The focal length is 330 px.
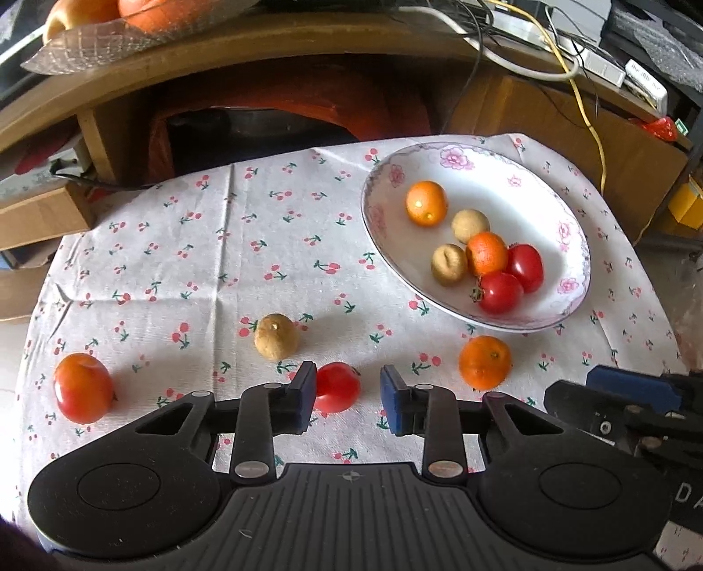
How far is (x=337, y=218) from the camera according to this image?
0.253m

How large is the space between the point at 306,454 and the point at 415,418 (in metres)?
0.086

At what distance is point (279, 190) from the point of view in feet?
0.876

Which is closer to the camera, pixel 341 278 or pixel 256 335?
pixel 256 335

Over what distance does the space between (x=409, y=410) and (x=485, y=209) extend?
212mm

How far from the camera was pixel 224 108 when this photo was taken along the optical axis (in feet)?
0.942

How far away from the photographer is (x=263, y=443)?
0.072m

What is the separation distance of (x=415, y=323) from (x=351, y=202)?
0.381ft

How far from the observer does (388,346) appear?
19.9 cm

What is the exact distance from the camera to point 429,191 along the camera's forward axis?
0.223 m

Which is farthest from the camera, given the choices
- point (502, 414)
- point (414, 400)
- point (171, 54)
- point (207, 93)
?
point (207, 93)

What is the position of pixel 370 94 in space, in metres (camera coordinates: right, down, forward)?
(0.023, -0.238, 0.334)

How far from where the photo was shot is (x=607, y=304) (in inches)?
8.71

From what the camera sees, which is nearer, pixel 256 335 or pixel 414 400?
pixel 414 400

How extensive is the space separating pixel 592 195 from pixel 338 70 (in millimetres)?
321

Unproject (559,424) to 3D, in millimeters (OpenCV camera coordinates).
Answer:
(55, 34, 69)

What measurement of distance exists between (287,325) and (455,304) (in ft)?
0.335

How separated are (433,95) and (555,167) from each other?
0.759 ft

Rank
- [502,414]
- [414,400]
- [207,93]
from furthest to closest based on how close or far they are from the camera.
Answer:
[207,93] > [414,400] > [502,414]

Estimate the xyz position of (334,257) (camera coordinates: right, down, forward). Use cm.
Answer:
(-1.2, -2.8, 23.3)

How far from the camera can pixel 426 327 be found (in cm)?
20.8

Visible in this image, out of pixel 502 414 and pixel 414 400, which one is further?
pixel 414 400

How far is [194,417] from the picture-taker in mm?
79
